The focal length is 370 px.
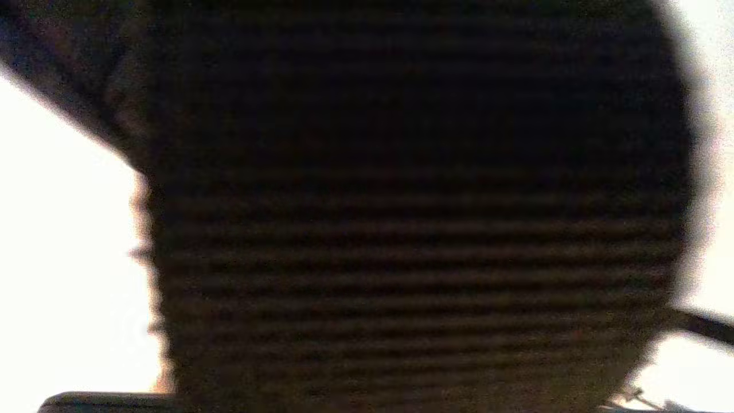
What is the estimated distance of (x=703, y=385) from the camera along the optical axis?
1.243 ft

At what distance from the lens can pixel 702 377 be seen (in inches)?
14.90

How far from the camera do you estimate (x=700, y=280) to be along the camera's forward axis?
1.313ft
